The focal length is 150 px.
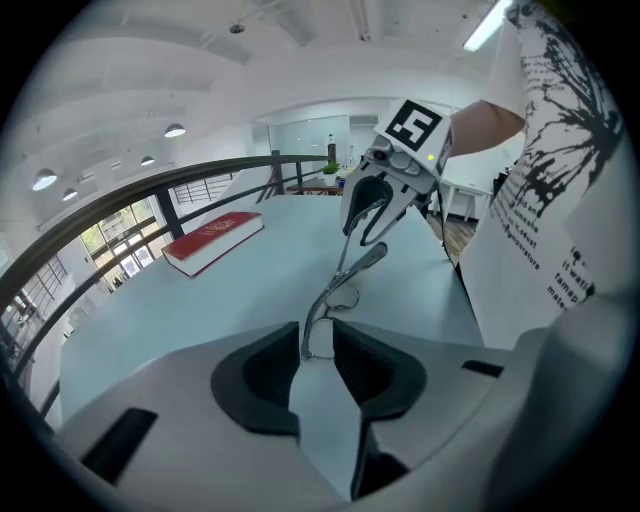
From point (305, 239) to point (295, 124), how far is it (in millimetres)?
5768

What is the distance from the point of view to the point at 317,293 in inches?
9.64

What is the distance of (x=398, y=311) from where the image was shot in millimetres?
199

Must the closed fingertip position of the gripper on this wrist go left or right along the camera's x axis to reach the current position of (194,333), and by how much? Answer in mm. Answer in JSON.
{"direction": "left", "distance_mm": 199}

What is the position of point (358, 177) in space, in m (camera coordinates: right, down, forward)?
(0.060, -0.109, 0.209)

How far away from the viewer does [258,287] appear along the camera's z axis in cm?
26.1

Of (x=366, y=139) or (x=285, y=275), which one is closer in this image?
(x=285, y=275)

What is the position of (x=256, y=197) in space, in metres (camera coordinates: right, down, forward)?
(-1.386, -1.187, 3.144)

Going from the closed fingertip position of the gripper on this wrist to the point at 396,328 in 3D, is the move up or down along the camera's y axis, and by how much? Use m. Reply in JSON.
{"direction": "down", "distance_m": 0.053}

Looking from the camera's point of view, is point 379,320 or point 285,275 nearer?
point 379,320

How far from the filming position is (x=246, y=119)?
3131mm

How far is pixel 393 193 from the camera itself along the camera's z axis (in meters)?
0.182

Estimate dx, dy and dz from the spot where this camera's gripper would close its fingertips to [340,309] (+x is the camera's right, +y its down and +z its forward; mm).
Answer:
(25, 35, 102)

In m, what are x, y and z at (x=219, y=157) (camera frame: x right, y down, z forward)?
(-3.056, -2.878, 3.730)

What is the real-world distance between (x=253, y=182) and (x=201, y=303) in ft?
11.724

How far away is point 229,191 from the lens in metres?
2.607

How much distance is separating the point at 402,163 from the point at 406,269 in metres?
0.204

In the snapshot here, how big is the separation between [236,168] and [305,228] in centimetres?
76.8

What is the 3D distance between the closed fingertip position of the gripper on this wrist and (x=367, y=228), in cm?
14.3

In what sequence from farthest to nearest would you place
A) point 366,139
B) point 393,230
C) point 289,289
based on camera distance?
1. point 366,139
2. point 393,230
3. point 289,289

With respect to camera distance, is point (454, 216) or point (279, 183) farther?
point (454, 216)

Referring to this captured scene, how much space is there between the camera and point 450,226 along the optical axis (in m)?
2.259

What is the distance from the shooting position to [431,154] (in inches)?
4.67

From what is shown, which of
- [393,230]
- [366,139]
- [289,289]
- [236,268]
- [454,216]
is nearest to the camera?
[289,289]

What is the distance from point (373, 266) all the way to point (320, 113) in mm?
5322

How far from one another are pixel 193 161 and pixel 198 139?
79.4 cm

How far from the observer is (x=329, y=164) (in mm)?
1170
